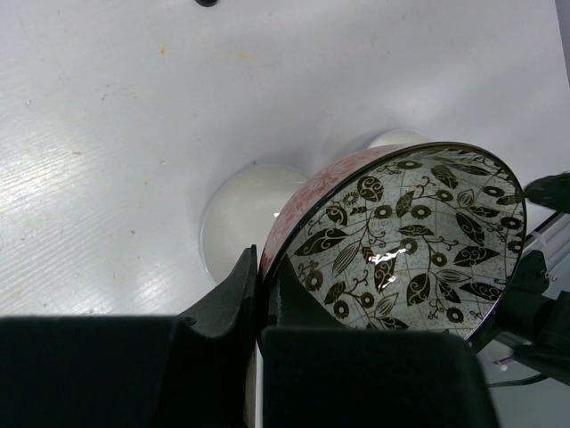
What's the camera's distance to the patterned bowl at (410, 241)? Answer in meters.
0.180
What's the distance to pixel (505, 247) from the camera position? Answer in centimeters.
15.1
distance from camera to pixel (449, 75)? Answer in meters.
0.408
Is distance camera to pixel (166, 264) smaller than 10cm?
No.
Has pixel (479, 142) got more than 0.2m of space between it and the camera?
Yes.
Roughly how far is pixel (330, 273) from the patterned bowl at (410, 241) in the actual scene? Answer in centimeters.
4.4
